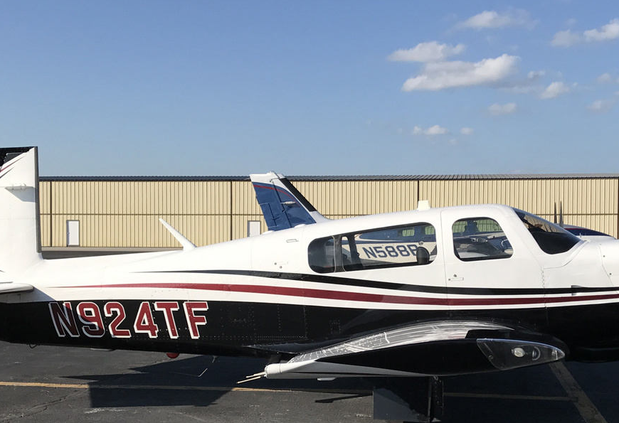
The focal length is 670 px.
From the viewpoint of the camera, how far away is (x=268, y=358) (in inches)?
283

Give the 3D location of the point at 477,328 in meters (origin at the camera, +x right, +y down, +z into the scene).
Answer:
(1.57, 1.09, 6.09)

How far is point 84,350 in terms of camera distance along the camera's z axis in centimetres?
1117

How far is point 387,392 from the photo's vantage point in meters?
6.21

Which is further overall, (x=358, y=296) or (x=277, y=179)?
(x=277, y=179)

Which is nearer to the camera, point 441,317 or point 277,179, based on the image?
point 441,317

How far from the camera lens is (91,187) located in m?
46.2

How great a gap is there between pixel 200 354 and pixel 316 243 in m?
1.83

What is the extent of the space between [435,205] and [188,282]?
3341 cm

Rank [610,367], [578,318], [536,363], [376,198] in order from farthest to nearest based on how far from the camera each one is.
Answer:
1. [376,198]
2. [610,367]
3. [578,318]
4. [536,363]

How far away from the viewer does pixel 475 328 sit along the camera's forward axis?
20.0 ft

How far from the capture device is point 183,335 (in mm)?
7182

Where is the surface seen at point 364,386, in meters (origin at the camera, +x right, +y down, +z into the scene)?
(0.69, 2.20, 8.21)

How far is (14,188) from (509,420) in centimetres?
614

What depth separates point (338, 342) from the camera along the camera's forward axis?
6669mm

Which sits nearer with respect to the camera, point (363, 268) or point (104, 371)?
point (363, 268)

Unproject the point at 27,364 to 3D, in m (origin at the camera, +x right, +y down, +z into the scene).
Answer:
(-4.12, 2.25, 9.83)

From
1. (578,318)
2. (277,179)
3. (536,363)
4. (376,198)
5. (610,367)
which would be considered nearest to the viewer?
(536,363)

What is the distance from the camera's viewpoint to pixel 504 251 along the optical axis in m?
6.61

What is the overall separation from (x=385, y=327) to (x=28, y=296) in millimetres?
3997

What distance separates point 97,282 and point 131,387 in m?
1.66

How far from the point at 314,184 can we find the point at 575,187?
1618 cm

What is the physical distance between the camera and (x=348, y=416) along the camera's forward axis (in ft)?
22.7
